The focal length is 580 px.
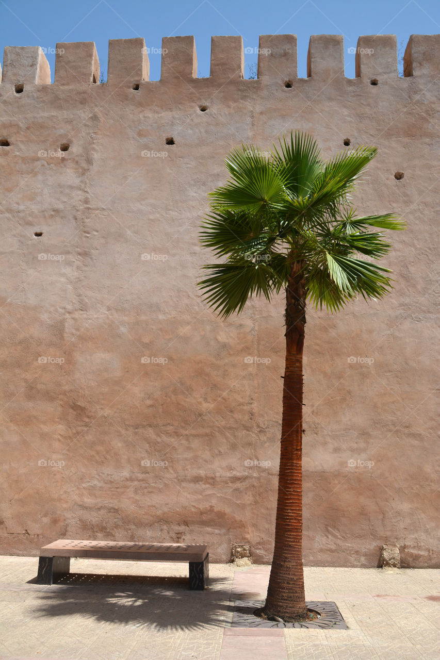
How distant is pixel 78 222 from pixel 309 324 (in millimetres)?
3862

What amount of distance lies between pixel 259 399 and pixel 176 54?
5.66 m

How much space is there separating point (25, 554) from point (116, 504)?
4.94 feet

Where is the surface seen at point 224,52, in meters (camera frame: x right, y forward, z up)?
(0.07, 9.21, 4.42)

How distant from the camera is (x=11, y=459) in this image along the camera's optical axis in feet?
27.4

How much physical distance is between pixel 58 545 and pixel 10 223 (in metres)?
4.90

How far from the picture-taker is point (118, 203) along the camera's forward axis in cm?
892

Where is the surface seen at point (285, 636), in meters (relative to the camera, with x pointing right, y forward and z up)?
(0.57, 5.00, -2.66)

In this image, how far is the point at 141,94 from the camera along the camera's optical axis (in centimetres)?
919

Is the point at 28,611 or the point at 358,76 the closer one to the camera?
the point at 28,611

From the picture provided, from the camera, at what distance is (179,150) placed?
9.01 meters

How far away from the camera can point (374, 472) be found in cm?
799

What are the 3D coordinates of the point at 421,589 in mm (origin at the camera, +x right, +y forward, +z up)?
(2346, 6730, -3028)

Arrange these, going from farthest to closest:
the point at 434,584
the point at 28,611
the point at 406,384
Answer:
the point at 406,384 > the point at 434,584 > the point at 28,611

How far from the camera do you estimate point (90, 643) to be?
4.76 metres

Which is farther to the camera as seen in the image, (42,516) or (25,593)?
(42,516)

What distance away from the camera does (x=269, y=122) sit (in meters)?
8.92

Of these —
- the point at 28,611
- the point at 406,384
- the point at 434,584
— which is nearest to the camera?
the point at 28,611

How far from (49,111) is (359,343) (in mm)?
6096

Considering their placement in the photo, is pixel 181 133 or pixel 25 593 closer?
pixel 25 593

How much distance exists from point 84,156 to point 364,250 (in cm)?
527

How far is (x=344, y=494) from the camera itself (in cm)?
795

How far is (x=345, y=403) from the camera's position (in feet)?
26.8
